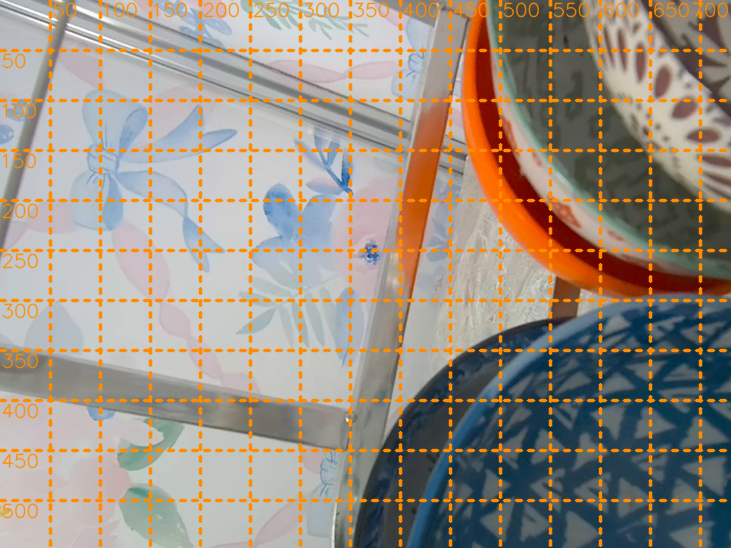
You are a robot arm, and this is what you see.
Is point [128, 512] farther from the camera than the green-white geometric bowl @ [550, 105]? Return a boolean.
true

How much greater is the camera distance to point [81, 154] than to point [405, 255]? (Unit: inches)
approximately 15.8 inches

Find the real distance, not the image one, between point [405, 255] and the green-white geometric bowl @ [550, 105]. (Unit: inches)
approximately 3.4 inches

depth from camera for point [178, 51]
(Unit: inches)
approximately 23.4 inches

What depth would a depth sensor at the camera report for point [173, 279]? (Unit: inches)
approximately 23.2 inches

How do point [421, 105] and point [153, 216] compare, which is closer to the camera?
point [421, 105]

